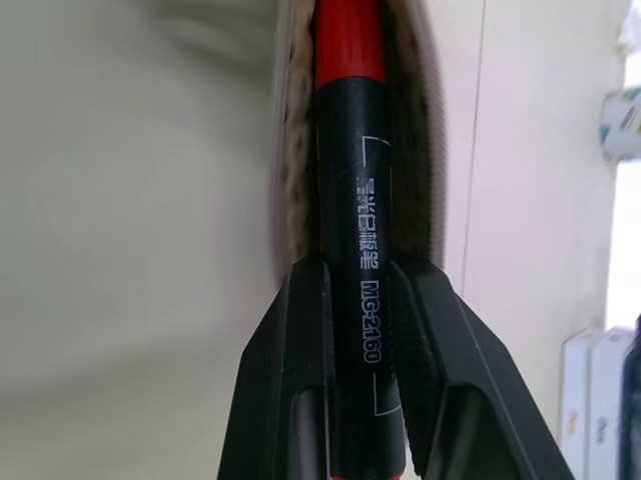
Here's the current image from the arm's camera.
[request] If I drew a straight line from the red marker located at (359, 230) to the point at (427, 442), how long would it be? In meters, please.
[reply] 0.043 meters
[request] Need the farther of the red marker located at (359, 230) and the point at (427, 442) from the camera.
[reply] the red marker located at (359, 230)
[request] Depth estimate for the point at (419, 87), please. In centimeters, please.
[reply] 9.1 centimeters
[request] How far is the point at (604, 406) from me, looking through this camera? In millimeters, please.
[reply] 428 millimeters
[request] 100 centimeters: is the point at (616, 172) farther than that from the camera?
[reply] no
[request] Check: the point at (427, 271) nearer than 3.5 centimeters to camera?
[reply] no
